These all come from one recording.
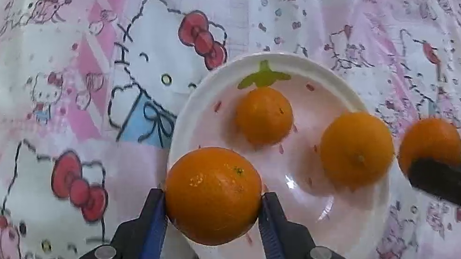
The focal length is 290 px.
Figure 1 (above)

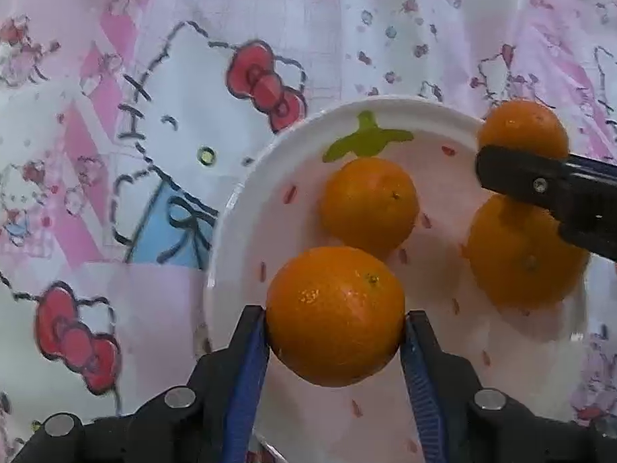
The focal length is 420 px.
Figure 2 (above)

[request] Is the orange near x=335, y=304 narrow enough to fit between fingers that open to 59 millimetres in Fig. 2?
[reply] yes
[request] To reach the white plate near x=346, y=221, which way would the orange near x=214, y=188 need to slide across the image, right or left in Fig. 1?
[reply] right
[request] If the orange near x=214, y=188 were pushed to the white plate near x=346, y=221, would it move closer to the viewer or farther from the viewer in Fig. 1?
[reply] farther
